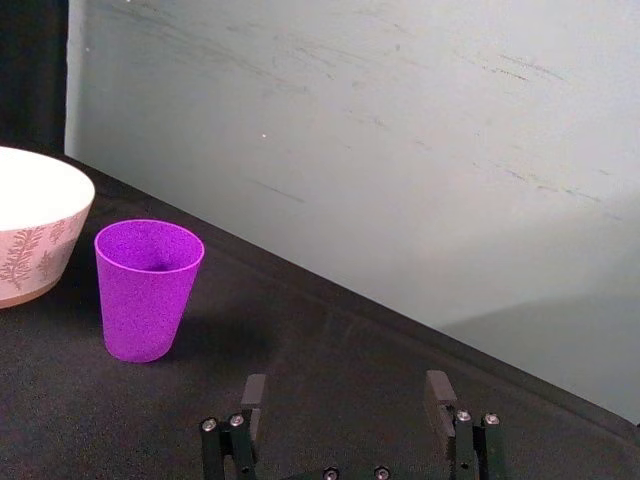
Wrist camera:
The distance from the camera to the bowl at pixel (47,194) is 32.5cm.
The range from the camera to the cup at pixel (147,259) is 29.4cm.
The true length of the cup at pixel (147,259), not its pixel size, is 9.7cm.
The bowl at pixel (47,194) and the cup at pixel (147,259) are 11.6cm apart.
